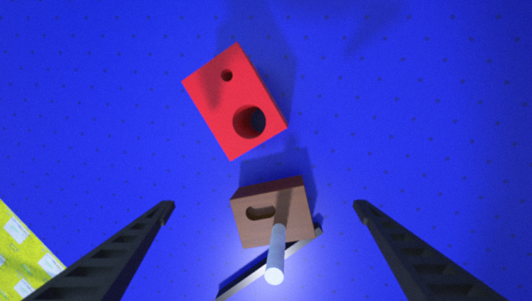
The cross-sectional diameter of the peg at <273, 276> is 1.4 centimeters.
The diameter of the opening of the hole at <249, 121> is 2.8 centimeters.
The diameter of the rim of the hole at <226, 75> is 1.0 centimeters.
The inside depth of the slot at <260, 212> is 1.1 centimeters.
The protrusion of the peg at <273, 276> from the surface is 6.5 centimeters.
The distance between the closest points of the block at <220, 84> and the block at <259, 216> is 4.5 centimeters.
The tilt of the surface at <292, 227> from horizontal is 0°.
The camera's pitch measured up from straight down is 11°.
